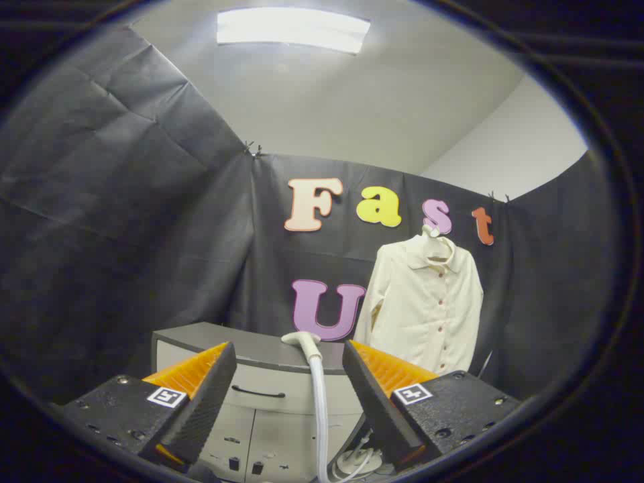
Measured in 3D, the distance from the white garment steamer @ (308, 343) to the grey cabinet @ (249, 349) is fourteen centimetres.
Relative to the cream button-up shirt @ (427, 305), the spot at pixel (391, 250) is further back by nine centimetres.
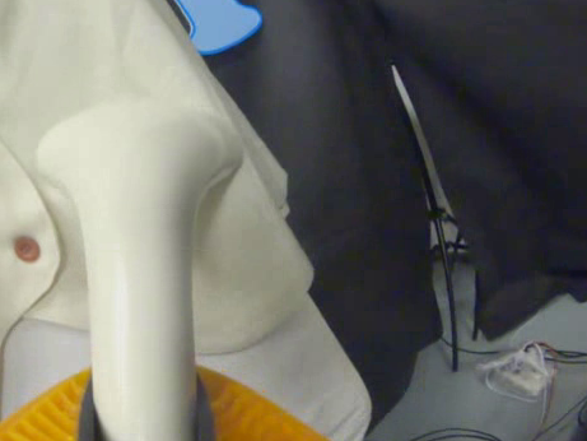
Measured in 3D, the distance from the spot at pixel (36, 258) to the spot at pixel (423, 324) is one hundred twenty-seven centimetres.
Relative to the spot at pixel (141, 384), the spot at pixel (423, 324) is further back by one hundred sixteen centimetres.
